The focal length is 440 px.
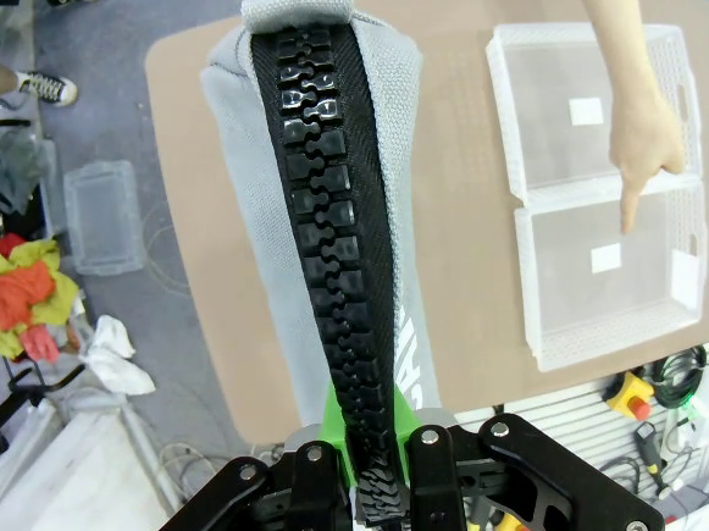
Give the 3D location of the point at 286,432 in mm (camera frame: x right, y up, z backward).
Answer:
(-100, -247, -618)

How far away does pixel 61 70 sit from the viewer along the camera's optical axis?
1.19 m

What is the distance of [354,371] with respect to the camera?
4.54 inches

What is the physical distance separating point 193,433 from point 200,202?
1.32 m

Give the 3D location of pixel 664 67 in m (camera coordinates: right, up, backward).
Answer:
(0.464, 0.296, -0.499)

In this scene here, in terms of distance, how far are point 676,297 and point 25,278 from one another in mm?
1707

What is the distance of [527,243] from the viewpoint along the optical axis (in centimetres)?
55.0

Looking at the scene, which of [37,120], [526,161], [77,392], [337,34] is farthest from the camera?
[77,392]

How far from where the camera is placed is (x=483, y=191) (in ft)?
1.85

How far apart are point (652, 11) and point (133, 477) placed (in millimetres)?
1981

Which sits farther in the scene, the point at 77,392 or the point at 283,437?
the point at 77,392

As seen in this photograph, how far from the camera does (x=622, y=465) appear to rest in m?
0.81

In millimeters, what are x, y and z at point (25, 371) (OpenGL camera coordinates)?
(-1332, -427, -1405)

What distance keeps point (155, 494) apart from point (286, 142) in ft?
6.12

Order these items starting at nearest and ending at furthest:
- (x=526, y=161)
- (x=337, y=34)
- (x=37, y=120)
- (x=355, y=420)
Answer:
1. (x=337, y=34)
2. (x=355, y=420)
3. (x=526, y=161)
4. (x=37, y=120)

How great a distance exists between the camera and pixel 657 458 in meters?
0.78

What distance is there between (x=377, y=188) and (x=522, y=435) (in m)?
0.08

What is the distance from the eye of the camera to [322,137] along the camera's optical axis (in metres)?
0.10

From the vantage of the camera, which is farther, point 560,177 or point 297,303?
point 560,177

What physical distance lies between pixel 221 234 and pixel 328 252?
471mm

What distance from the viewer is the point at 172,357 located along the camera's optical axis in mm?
1468

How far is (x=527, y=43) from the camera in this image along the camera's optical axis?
0.53 m

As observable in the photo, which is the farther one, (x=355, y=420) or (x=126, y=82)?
(x=126, y=82)
